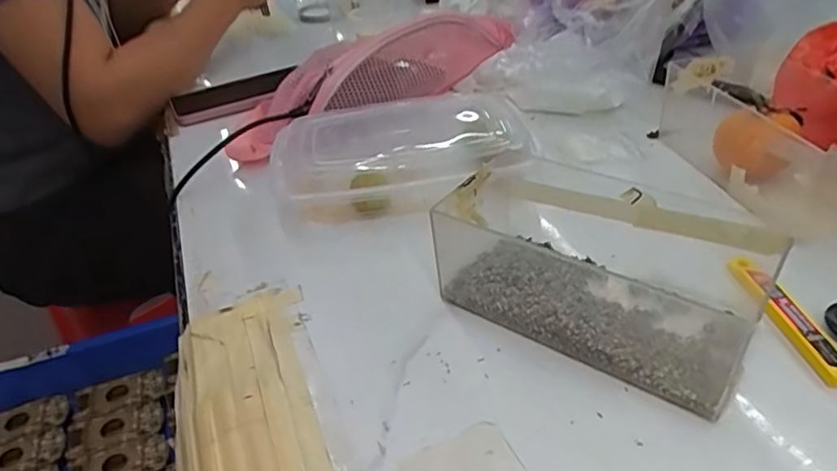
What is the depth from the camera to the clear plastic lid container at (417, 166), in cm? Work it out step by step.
Edges: (273, 176), (530, 134)
Actual size across the view: about 22.2 cm
Apparent size = sqrt((530 - 273)^2 + (176 - 134)^2) = 260 px
Focal length: about 590 px
Distance from the camera = focal length * actual size / apparent size = 590 * 22.2 / 260 = 50.4 cm
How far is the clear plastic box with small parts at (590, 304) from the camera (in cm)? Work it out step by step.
Edges: (433, 208), (747, 347)
Actual size across the view: about 20.9 cm
Apparent size = sqrt((747 - 433)^2 + (347 - 208)^2) = 343 px
Distance from the camera = focal length * actual size / apparent size = 590 * 20.9 / 343 = 36.0 cm
